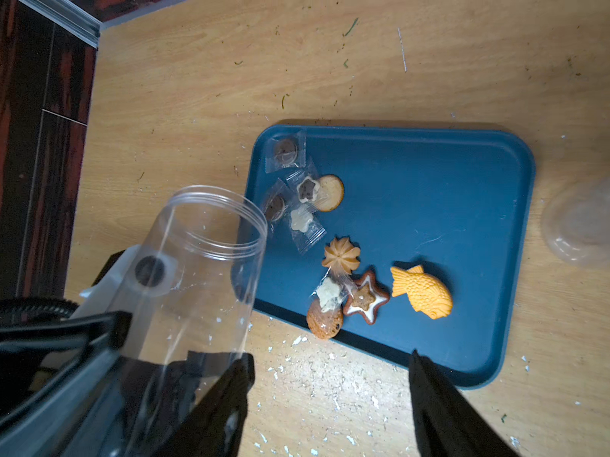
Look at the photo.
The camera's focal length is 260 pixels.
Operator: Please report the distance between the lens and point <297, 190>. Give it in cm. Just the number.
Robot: 31.4
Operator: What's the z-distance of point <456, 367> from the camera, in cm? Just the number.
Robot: 23.0
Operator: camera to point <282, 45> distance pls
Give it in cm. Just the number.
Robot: 35.1
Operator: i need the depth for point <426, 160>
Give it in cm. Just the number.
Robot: 25.3
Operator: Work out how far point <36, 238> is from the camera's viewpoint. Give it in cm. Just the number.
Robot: 57.6
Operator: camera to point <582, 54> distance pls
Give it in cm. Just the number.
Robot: 20.1
